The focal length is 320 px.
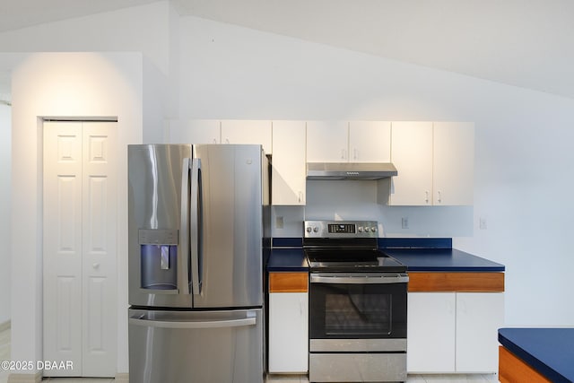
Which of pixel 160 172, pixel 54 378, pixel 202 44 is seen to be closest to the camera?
pixel 160 172

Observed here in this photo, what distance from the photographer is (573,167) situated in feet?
10.6

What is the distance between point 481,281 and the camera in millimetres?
2414

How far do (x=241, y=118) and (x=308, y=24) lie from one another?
40.6 inches

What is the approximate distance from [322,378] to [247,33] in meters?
3.08

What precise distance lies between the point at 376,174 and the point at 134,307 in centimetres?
203

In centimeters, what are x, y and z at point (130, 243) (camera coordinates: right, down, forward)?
(-101, 34, 209)

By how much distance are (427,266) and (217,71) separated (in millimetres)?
2557

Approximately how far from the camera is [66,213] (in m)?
2.43

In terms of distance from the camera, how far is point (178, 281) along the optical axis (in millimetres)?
2064

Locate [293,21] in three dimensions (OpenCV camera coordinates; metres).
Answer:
(0.06, -1.51, 2.87)

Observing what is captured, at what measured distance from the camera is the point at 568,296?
3230 millimetres

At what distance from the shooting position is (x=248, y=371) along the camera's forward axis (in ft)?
6.92

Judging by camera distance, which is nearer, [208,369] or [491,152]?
[208,369]

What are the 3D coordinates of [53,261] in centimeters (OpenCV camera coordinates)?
(-176, 53, 243)

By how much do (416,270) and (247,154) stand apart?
59.8 inches

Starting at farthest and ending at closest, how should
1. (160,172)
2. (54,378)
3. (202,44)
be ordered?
(202,44) > (54,378) > (160,172)

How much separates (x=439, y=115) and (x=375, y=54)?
0.86 meters

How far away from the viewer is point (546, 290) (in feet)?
10.6

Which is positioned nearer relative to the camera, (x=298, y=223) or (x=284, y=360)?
(x=284, y=360)

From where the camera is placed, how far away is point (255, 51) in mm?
3143

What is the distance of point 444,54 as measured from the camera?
2867mm

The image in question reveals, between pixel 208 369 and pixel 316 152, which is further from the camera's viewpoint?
pixel 316 152
